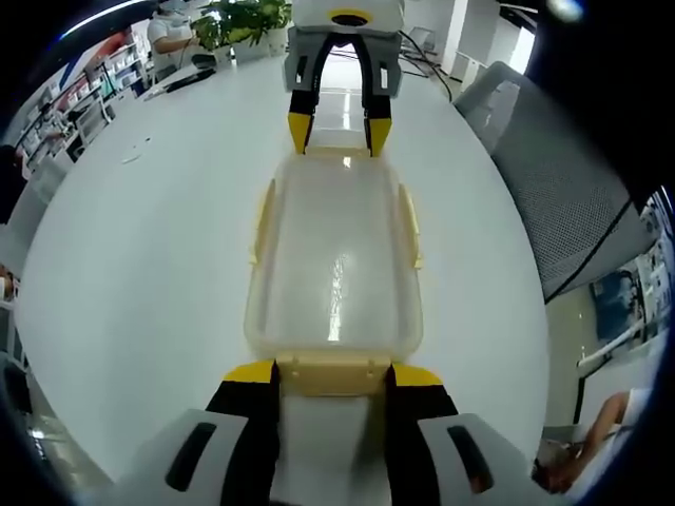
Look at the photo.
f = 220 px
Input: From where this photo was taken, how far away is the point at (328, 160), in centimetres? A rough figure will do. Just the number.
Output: 20
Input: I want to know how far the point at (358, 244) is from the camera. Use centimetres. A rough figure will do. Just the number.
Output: 16
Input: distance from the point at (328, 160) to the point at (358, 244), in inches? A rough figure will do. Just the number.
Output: 4
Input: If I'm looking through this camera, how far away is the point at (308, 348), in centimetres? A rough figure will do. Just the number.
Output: 13
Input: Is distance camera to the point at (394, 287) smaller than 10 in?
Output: Yes
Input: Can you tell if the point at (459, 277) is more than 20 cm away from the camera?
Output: No
